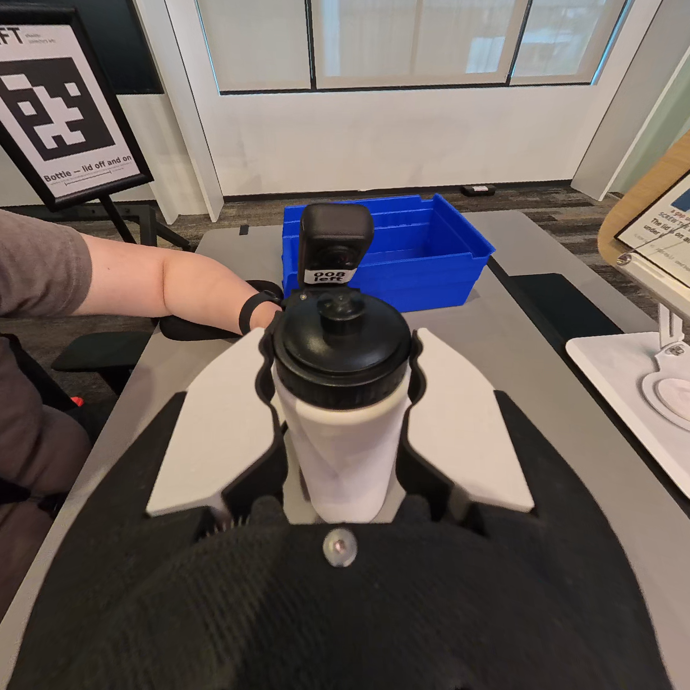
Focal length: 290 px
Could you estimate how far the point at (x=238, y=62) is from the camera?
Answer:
~2.08 m
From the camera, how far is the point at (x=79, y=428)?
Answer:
~0.43 m
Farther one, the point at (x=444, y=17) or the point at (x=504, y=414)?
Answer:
the point at (x=444, y=17)
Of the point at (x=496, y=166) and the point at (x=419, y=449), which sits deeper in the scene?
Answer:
the point at (x=496, y=166)
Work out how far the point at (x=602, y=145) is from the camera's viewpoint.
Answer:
~2.54 m
